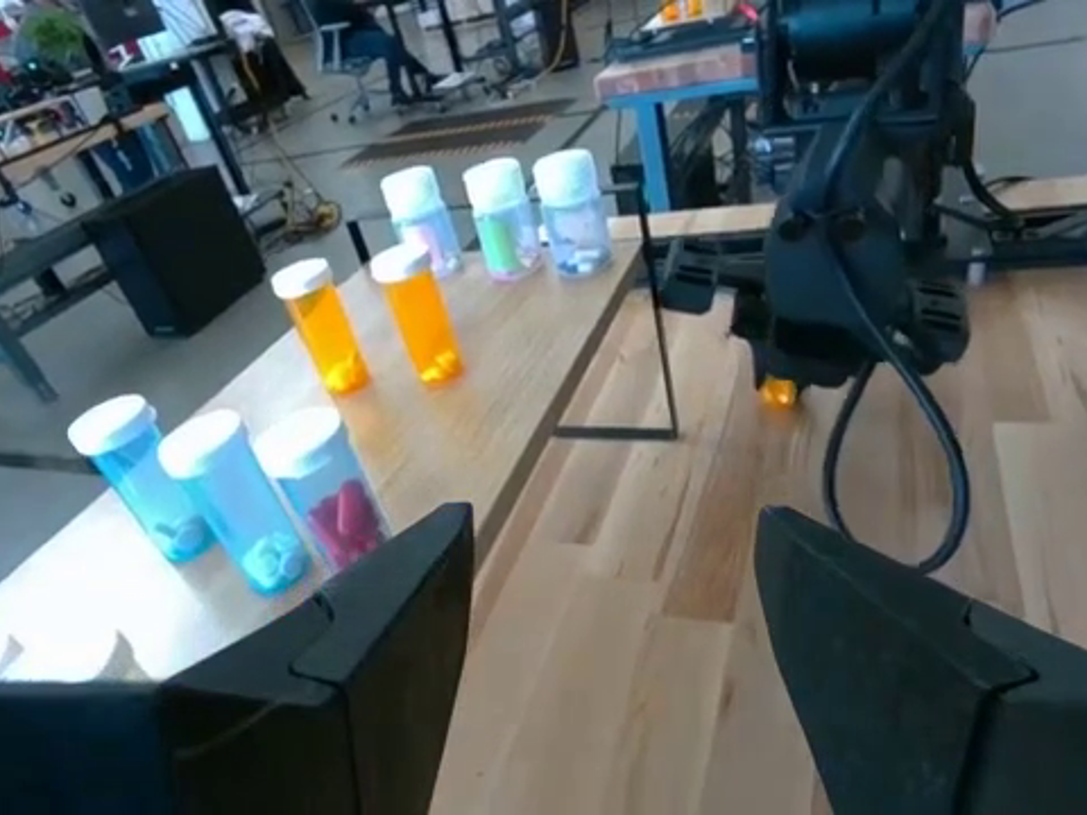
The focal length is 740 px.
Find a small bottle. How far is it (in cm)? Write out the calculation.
Pixel: (565, 170)
Opposite edges: (561, 153), (585, 275)
Span in the image = √((585 − 561)² + (275 − 153)²) = 124 px
True span ≈ 6.6 cm
Distance = focal length × true span / span in the image = 740 × 6.6 / 124 = 39.4 cm
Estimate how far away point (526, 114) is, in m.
4.491
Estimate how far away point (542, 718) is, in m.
0.359
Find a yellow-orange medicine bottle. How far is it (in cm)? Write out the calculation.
Pixel: (302, 284)
Opposite edges: (294, 263), (356, 388)
Span in the image = √((356 − 294)² + (388 − 263)²) = 140 px
True span ≈ 6.5 cm
Distance = focal length × true span / span in the image = 740 × 6.5 / 140 = 34.4 cm
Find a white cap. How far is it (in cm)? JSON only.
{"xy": [116, 419], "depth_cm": 25.6}
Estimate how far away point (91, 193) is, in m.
3.533
